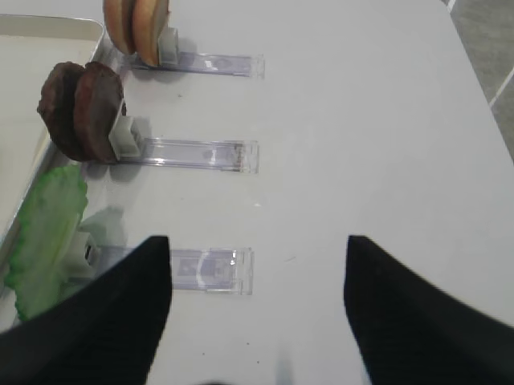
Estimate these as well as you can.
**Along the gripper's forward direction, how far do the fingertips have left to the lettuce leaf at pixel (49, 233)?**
About 129 millimeters.

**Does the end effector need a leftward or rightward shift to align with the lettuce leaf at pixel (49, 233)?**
Hmm, left.

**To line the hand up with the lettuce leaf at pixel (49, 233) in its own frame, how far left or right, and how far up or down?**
Move 139 millimeters left and 62 millimeters down.

